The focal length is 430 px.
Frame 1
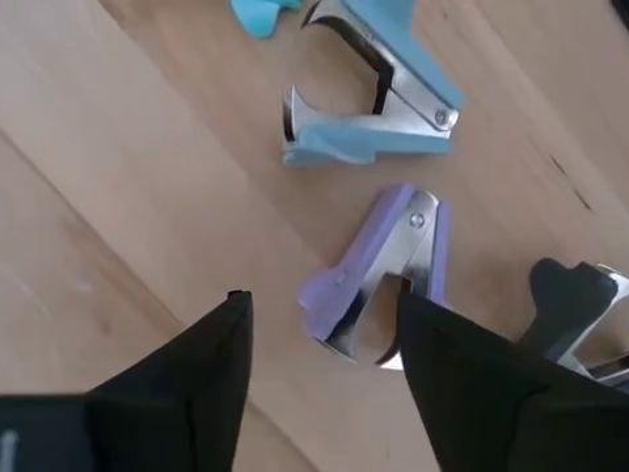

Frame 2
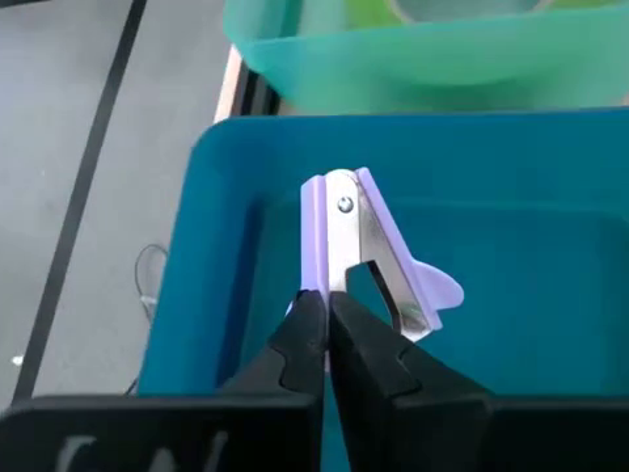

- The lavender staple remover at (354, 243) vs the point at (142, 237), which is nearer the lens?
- the lavender staple remover at (354, 243)
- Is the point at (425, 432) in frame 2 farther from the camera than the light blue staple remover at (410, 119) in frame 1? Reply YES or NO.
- NO
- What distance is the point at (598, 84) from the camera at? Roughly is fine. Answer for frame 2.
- 18 cm
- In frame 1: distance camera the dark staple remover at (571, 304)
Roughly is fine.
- 13 cm
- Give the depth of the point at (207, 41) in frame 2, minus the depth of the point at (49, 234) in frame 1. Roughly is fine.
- 128 cm
